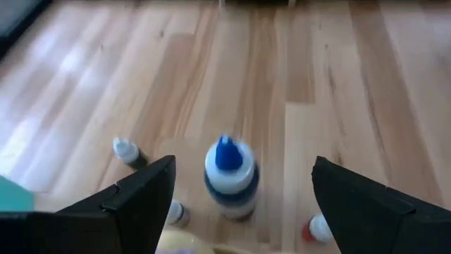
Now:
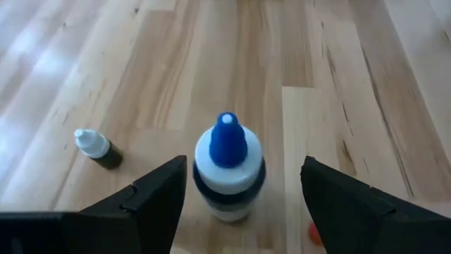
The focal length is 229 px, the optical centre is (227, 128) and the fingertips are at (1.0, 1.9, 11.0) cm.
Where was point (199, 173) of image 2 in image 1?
[208, 177]
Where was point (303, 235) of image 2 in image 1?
[297, 232]
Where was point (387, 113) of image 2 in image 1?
[381, 127]
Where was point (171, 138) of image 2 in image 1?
[188, 146]
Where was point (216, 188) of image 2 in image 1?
[220, 189]
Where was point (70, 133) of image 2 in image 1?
[107, 140]
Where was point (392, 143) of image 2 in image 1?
[383, 154]
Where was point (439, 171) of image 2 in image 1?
[424, 179]
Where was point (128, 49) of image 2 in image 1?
[155, 68]
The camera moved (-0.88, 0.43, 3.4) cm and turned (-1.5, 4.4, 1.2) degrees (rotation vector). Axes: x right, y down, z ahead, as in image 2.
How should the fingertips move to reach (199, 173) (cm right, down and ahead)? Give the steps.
Same point in image 1: (208, 177)
Lens distortion: small
Corrected for the turn = (208, 177) rotated by (1.5, -4.4, -1.2) degrees = (191, 172)
Disparity in x = 191 - 199 = -8 px, too small to triangulate
Depth by eye ~ 9.3 cm
Right of the camera = (x - centre x) * depth / focal length = (199 - 227) * 9.3 / 229 = -1.1 cm
Down from the camera = (y - centre y) * depth / focal length = (173 - 128) * 9.3 / 229 = 1.8 cm
Offset = (right, down, depth) - fingertips = (-1.1, 1.8, 9.3) - (1.0, 1.9, 11.0) = (-2.1, -0.1, -1.7) cm
Between the fingers? maybe
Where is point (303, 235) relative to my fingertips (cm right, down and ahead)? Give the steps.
Same point in image 1: (297, 232)
Lens distortion: small
Corrected for the turn = (297, 232) rotated by (1.5, -4.4, -1.2) degrees = (280, 222)
Disparity in x = 280 - 303 = -23 px
Pixels from centre = 280 - 227 = 53 px
Depth = (focal length * move right - pixels from centre * move ahead) / disparity = (229 * (-0.88) - 53 * 3.4) / (-23) = (-201.52 - 180.2) / (-23) = -381.72 / (-23) = 16.6 cm
Right of the camera = (x - centre x) * depth / focal length = (303 - 227) * 16.6 / 229 = 5.5 cm
Down from the camera = (y - centre y) * depth / focal length = (235 - 128) * 16.6 / 229 = 7.8 cm
Offset = (right, down, depth) - fingertips = (5.5, 7.8, 16.6) - (1.0, 1.9, 11.0) = (4.5, 5.9, 5.6) cm
Between the fingers? no
